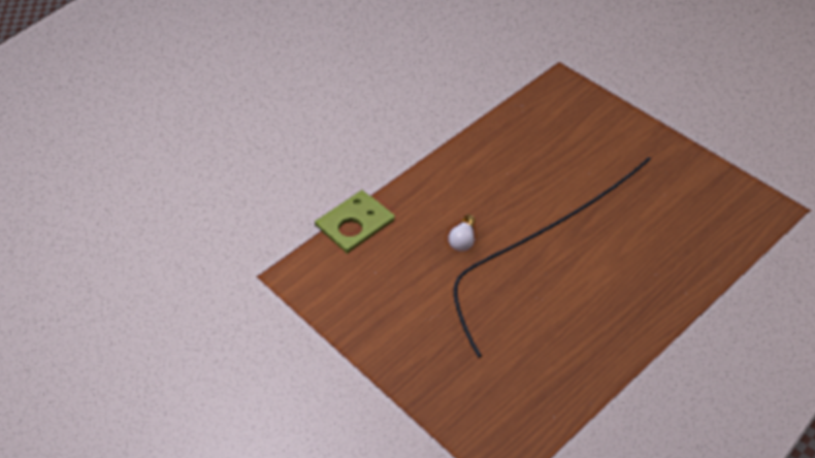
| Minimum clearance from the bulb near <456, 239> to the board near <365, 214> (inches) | 3 inches |
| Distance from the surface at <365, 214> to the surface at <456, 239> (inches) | 4 inches |
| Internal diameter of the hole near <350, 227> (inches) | 1 inch |
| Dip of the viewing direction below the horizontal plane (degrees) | 49 deg |
